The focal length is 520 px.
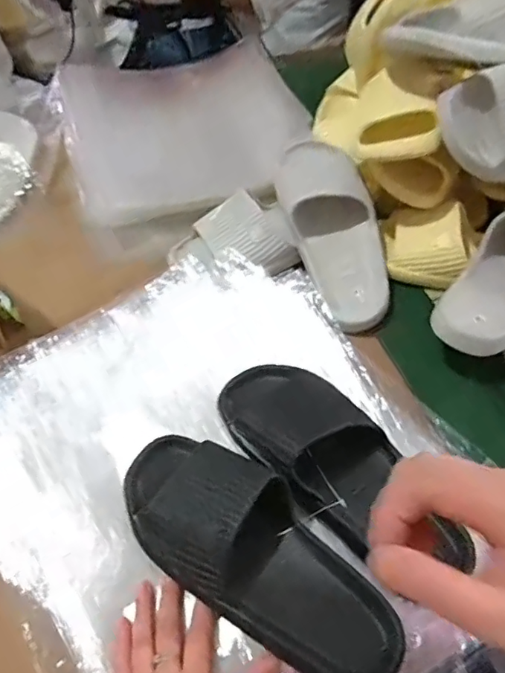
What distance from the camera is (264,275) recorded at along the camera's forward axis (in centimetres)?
61.2

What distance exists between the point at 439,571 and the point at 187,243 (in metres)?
0.555

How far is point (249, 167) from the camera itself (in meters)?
0.742

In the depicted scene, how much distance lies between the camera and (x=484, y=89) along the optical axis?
585 millimetres

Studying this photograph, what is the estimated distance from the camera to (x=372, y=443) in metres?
0.467

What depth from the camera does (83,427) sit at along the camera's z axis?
0.501 metres

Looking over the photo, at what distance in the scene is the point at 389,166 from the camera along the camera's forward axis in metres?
0.668

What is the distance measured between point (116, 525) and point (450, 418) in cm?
39.8

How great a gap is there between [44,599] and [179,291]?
0.346 metres

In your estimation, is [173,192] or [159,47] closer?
[173,192]

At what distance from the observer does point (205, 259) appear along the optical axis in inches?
26.48

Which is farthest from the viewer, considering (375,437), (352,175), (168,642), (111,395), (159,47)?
(159,47)

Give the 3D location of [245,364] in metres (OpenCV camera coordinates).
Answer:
(-0.008, 0.031, 0.554)

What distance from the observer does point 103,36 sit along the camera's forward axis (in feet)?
3.898

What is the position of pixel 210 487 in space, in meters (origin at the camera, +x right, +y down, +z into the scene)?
(-0.035, 0.124, 0.411)

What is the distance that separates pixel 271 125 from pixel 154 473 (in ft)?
1.766

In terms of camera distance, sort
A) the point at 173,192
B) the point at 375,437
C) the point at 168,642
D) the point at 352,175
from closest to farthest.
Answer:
the point at 168,642 → the point at 375,437 → the point at 352,175 → the point at 173,192

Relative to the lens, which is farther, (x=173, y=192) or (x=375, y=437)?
(x=173, y=192)

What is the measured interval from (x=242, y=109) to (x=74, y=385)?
0.528m

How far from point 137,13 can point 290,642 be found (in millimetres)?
1203

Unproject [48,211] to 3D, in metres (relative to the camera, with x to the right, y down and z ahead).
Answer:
(-0.306, -0.183, 0.810)

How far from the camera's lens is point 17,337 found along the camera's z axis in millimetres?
618

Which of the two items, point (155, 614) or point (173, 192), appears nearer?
point (155, 614)
